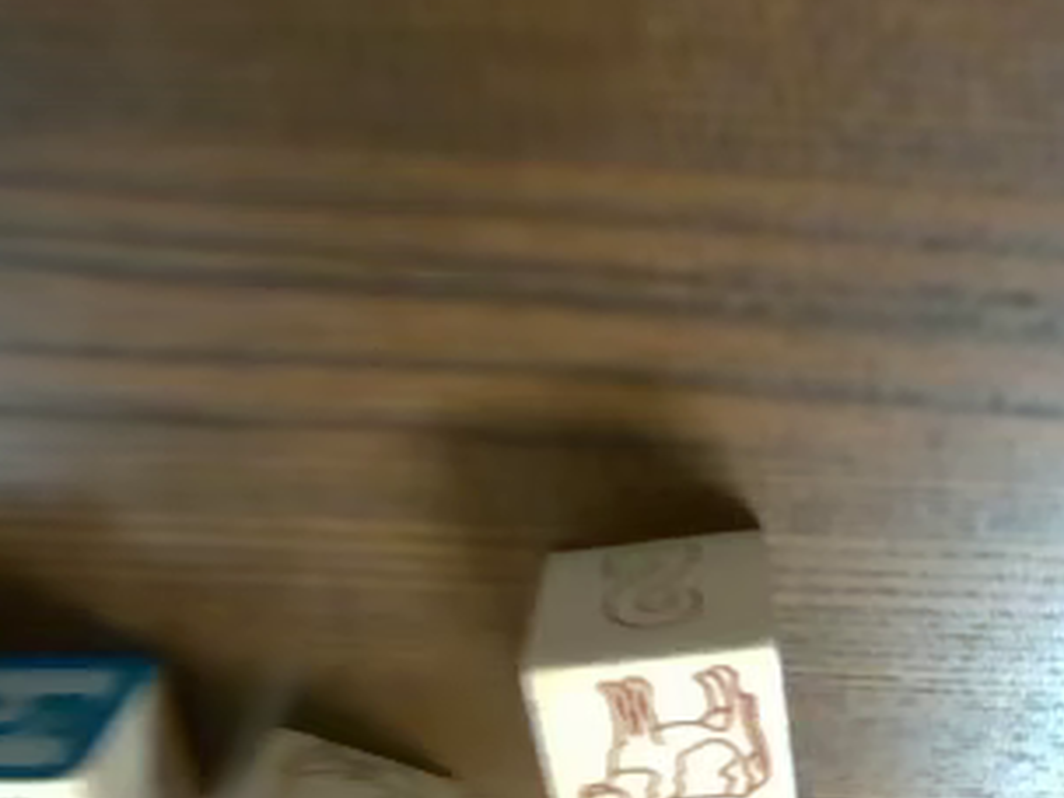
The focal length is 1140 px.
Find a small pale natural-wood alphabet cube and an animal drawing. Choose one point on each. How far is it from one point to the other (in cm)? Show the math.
Small pale natural-wood alphabet cube: at (652, 656), depth ≈ 13.3 cm
Animal drawing: at (684, 761), depth ≈ 13.9 cm
Gap across the image ≈ 1.4 cm
Depth gap = 13.9 - 13.3 = 0.6 cm
Distance = √(gap across the image² + depth gap²) = √(1.4² + 0.6²) = 1.5 cm
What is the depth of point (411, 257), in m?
0.142
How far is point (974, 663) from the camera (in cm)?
16.7
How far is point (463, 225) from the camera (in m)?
0.140
